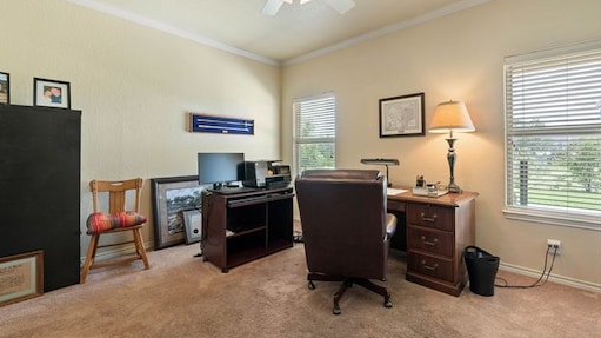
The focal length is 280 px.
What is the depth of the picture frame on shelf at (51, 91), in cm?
264.5
